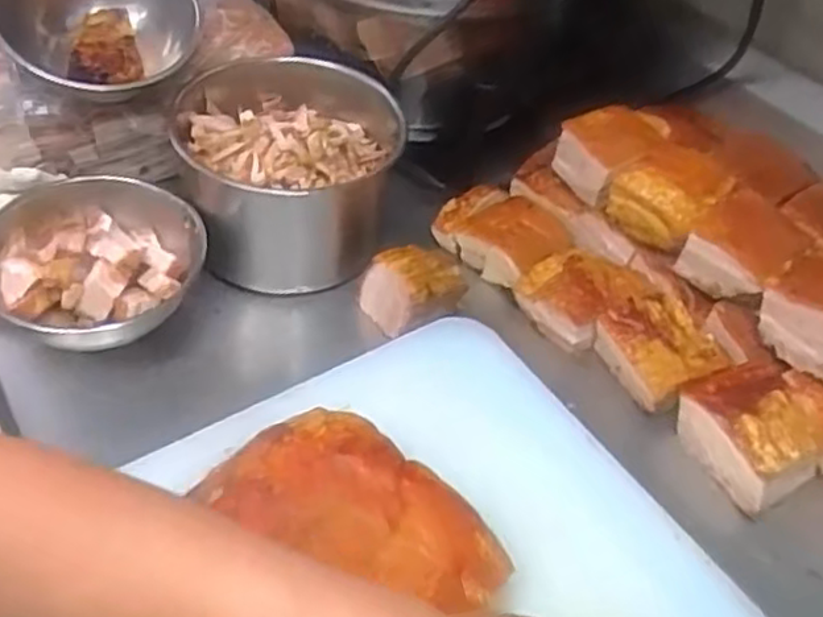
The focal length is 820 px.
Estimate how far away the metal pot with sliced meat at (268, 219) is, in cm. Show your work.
Edge pixels: (288, 57), (288, 296)
Physical size: about 21.3 cm
Size in pixels = 296 - 57 = 239 px
Distance = focal length * physical size / size in pixels = 820 * 21.3 / 239 = 73.1 cm
